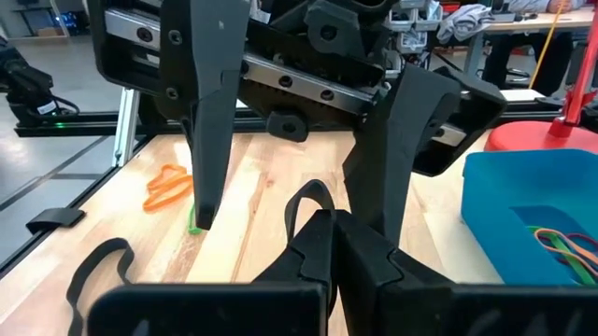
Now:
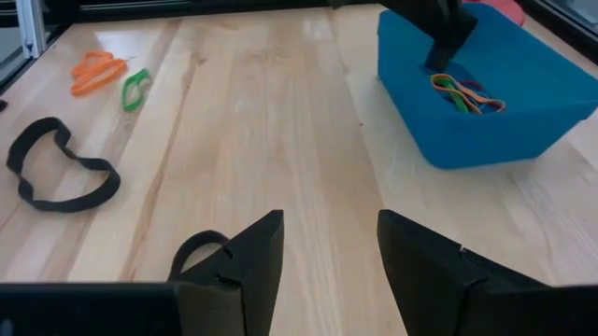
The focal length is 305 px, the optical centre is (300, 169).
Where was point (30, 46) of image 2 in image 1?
[119, 155]
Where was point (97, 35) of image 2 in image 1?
[176, 146]
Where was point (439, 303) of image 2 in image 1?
on the gripper
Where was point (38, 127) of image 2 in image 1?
[105, 248]
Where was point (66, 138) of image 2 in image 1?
[128, 263]
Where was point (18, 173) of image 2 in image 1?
[74, 303]
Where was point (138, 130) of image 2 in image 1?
[200, 260]
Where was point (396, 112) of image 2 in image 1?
[492, 270]
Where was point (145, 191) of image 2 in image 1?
out of view
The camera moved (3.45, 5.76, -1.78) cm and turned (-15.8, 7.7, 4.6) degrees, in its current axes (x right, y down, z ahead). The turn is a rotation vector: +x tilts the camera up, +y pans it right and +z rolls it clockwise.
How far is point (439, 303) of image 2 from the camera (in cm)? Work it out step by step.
Same point in image 1: it moves with the camera, so can't triangulate
Depth ≈ 6.8 cm
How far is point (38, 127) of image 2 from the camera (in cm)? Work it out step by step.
Same point in image 1: (105, 248)
Lens distortion: small
With the camera's turn undone = (105, 248) rotated by (15.8, -7.7, -4.6) degrees = (56, 183)
Disparity in y = 183 − 127 = 56 px
Pixels from centre = 183 − 169 = 14 px
Depth = (focal length × move down − pixels from centre × move ahead) / disparity = (305 × 5.76 − 14 × (-1.78)) / 56 = (1756.8 − (-24.92)) / 56 = 1781.72 / 56 = 31.8 cm
